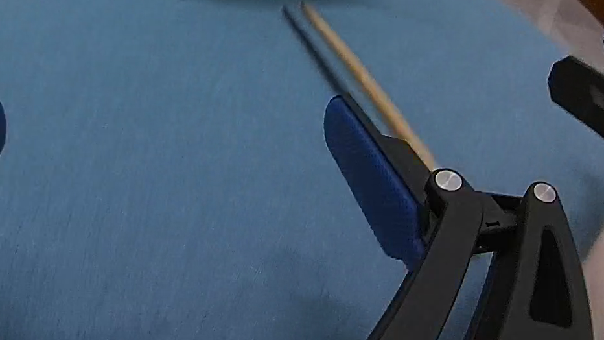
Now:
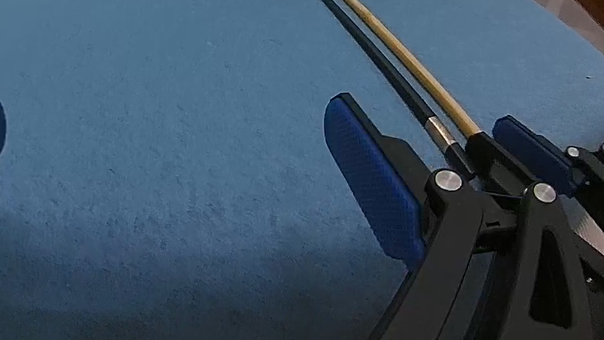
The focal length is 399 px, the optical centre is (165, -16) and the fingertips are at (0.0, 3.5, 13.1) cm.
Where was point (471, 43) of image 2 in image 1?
[468, 93]
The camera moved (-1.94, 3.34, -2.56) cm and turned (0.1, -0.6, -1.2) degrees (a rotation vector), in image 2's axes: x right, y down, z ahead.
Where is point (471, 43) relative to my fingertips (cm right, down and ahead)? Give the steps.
Same point in image 1: (468, 93)
Lens distortion: too large to triangulate
Depth by eye ≈ 22.5 cm
Right of the camera ≈ 22.4 cm
Down from the camera ≈ 4.3 cm
Offset = (right, down, depth) − fingertips = (22.4, 4.3, 22.5) − (0.0, 3.5, 13.1) = (22.4, 0.8, 9.4) cm
Between the fingers? no
